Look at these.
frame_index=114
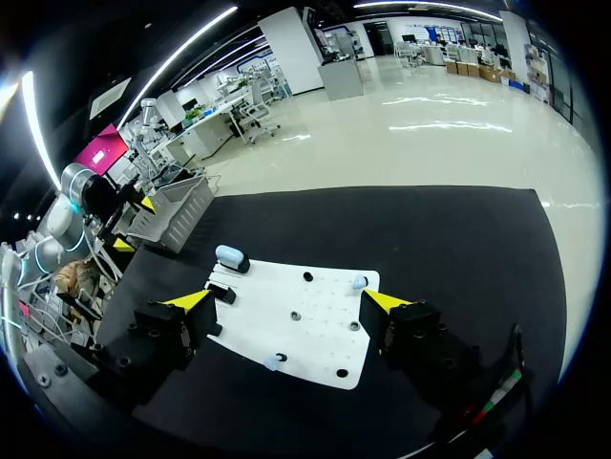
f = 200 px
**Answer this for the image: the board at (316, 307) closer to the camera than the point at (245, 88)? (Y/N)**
Y

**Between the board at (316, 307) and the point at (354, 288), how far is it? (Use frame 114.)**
Looks like 2.3 in.

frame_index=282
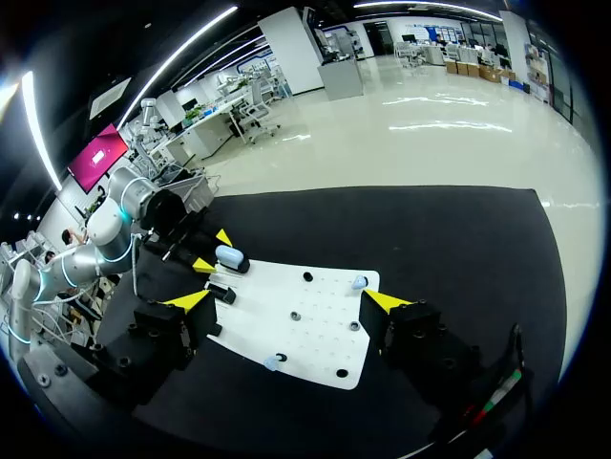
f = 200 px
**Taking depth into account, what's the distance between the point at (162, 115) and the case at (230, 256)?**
About 247.7 in.

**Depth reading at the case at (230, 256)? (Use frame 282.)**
Depth: 12.5 in.

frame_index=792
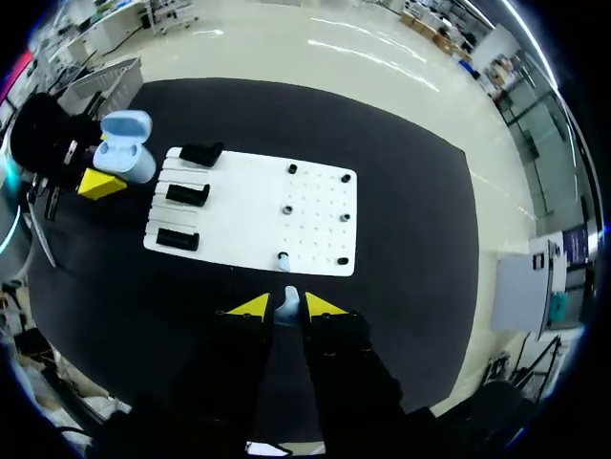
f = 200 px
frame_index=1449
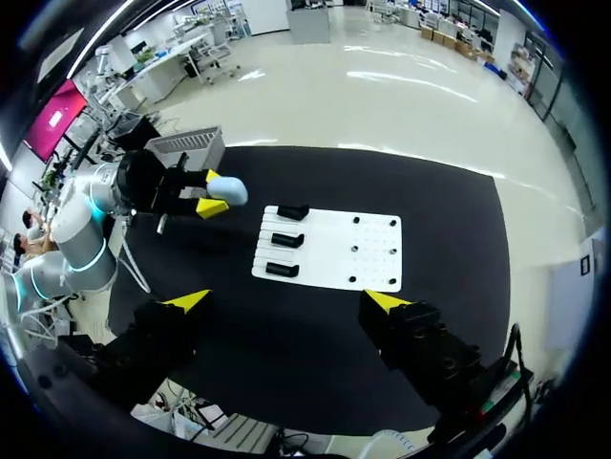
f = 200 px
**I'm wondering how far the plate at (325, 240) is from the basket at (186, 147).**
Approximately 20.9 in.

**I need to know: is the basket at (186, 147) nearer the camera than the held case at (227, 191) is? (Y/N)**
N

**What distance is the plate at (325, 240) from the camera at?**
Its depth is about 15.6 in.

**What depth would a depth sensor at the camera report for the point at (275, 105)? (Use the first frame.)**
It's roughly 181.4 in from the lens.

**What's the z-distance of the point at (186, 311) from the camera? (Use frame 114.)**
About 2.8 in.

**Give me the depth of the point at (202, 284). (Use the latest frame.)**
The camera is 15.7 in from the point at (202, 284).

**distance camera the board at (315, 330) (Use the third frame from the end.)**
Estimated at 9.1 in.

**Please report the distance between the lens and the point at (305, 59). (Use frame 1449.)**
88.1 in from the camera.

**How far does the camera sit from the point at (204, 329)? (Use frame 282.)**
Its depth is about 3.3 in.

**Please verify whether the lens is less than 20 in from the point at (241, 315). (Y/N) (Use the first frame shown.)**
Y

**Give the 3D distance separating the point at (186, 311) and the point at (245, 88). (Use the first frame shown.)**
Around 200.1 in.

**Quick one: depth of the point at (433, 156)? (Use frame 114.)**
55.8 in from the camera.

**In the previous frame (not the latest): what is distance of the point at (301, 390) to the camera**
Looks like 8.6 in.

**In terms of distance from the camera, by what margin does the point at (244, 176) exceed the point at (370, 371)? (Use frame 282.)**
My estimate is 87.2 in.

